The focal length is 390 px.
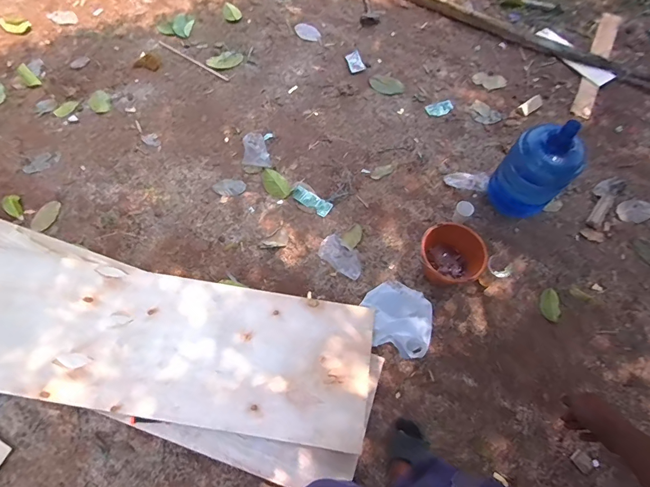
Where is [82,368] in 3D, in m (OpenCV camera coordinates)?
(-0.799, 0.411, 1.289)

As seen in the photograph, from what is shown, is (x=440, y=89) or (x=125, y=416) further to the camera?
(x=440, y=89)

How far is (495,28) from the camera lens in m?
2.235

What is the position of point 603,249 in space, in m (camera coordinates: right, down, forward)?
(1.199, 0.026, 1.685)

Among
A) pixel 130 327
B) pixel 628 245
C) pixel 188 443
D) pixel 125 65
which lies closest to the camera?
pixel 188 443

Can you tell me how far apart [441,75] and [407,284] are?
119.0 cm

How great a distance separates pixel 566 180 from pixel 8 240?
216.9 cm

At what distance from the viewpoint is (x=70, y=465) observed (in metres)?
1.267

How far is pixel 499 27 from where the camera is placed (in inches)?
88.13

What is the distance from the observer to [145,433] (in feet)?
4.269

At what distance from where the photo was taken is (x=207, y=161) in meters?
1.759

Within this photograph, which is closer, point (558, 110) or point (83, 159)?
point (83, 159)

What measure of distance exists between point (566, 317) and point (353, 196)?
0.988m

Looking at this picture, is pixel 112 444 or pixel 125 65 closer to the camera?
pixel 112 444

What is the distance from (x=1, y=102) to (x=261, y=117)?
118.7 centimetres

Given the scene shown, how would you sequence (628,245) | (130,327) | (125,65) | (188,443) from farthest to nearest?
(125,65)
(628,245)
(130,327)
(188,443)

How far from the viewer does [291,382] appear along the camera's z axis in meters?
1.321

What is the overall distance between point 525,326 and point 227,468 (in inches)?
47.35

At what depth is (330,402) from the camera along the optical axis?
129.8 cm

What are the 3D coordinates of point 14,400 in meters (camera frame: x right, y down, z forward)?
(-1.055, 0.533, 1.327)

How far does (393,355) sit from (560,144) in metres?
0.957

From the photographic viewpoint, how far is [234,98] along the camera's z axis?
1.902 m

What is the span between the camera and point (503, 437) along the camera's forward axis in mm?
1349
